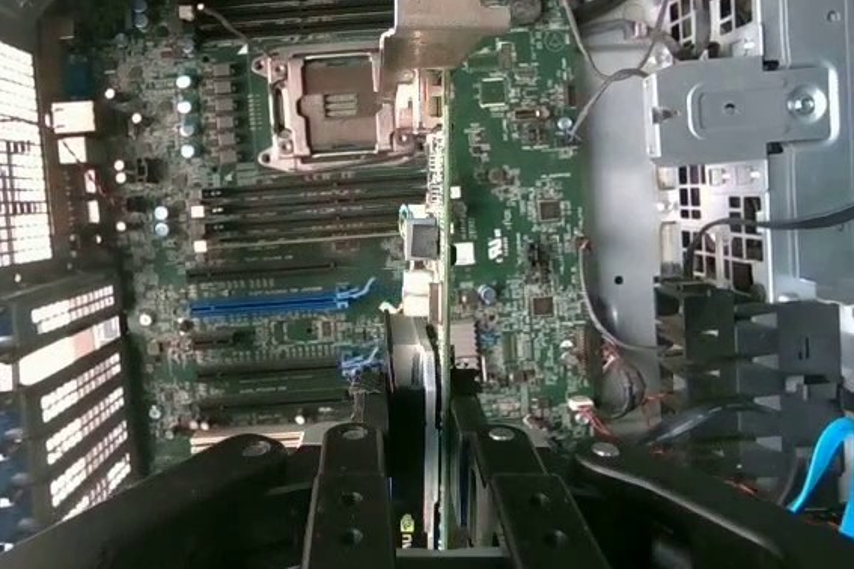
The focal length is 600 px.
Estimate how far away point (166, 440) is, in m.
0.366
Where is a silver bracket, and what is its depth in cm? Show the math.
Position in the image: (713, 110)
Edge pixels: (647, 114), (829, 105)
Apparent span = sqrt((829 - 647)^2 + (114 - 105)^2) = 182 px
Physical span ≈ 8.9 cm
Distance = focal length * physical span / apparent span = 600 * 8.9 / 182 = 29.3 cm
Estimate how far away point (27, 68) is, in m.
0.316
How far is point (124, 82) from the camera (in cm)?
35.6
